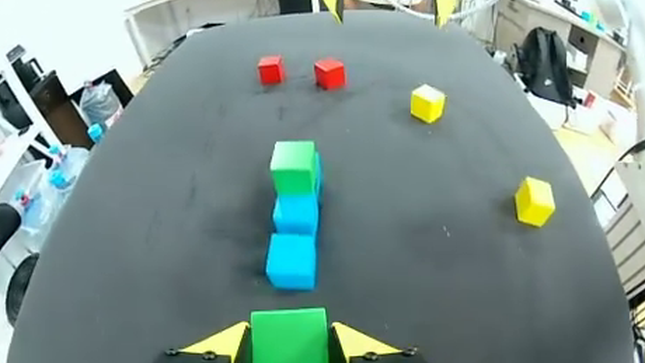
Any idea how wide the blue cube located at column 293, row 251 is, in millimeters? 33 mm
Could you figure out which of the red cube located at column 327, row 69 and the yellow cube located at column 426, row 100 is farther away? the red cube
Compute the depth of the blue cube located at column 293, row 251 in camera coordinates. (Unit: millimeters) 206 mm
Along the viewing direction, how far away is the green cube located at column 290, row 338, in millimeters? 107 mm
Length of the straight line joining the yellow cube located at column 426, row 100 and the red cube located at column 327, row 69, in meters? 0.14 m
